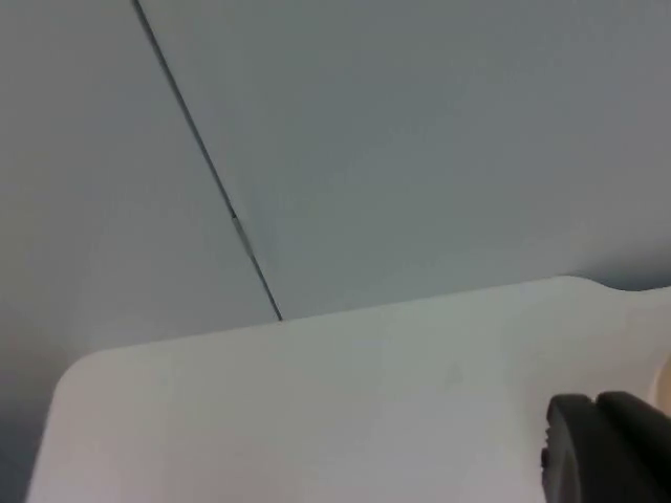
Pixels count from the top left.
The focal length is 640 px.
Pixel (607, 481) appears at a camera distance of 11.2 cm.
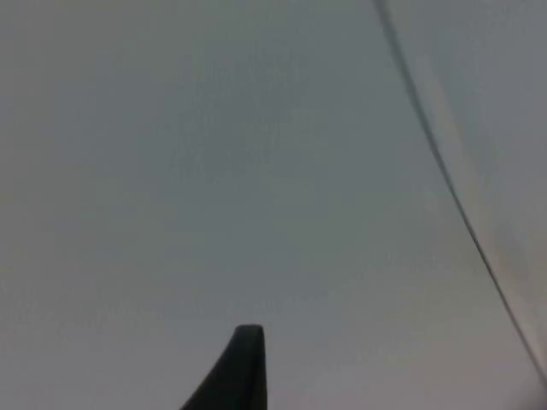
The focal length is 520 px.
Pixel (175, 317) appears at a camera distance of 32.3 cm.
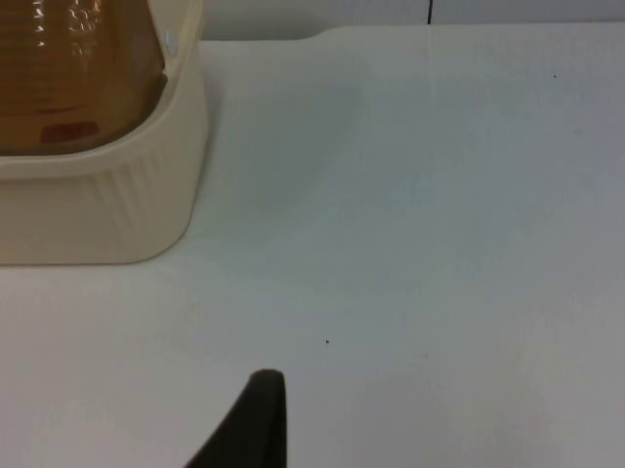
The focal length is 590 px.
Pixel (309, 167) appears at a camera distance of 57.1 cm.
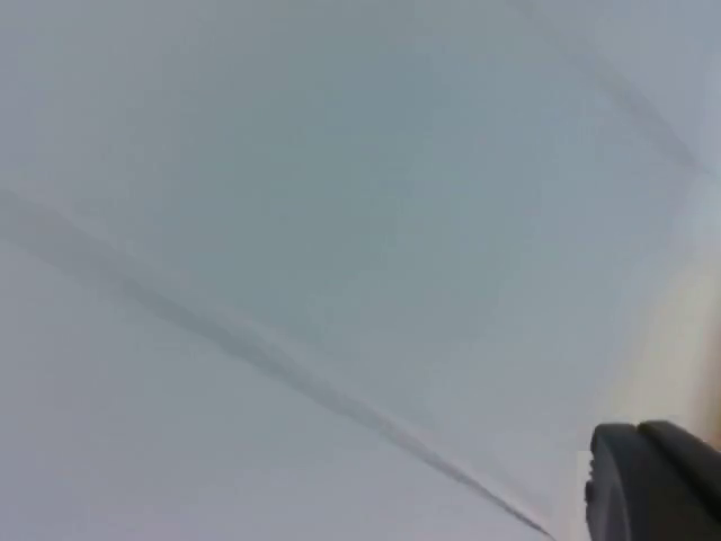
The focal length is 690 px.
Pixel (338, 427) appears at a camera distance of 46.4 cm.
